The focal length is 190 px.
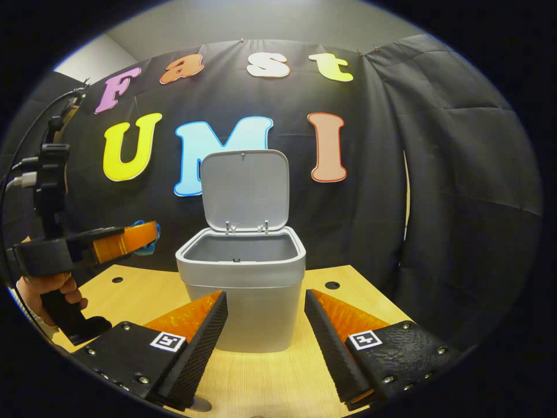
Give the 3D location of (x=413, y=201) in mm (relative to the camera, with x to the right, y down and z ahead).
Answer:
(515, -38, 565)

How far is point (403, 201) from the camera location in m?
0.614

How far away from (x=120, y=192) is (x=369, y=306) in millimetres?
978

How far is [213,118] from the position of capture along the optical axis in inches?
21.33

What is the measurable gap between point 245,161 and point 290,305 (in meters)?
0.315

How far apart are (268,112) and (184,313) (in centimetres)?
66.0

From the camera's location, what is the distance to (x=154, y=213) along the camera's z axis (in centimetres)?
56.2

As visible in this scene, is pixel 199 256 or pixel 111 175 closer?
pixel 199 256

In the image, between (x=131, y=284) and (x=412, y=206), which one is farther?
(x=412, y=206)

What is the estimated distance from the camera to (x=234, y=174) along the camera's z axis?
0.370m

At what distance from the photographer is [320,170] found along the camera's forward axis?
0.623m

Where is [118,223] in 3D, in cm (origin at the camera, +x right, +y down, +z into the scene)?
(-64.5, 6.0, 54.2)

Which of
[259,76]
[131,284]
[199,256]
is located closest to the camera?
[199,256]

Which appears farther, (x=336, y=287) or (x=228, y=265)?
(x=336, y=287)

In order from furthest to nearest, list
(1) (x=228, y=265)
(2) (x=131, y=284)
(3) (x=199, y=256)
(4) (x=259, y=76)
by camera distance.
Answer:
(4) (x=259, y=76) > (2) (x=131, y=284) > (3) (x=199, y=256) > (1) (x=228, y=265)

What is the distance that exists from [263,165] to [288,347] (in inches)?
18.15

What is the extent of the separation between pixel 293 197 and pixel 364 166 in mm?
322

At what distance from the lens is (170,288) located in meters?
0.501

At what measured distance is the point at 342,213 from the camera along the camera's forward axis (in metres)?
0.685

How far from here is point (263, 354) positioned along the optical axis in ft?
0.949

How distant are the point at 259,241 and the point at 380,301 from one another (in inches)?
17.34

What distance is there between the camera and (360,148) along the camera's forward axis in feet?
2.109

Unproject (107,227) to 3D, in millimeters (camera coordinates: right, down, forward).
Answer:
(-727, 82, 532)
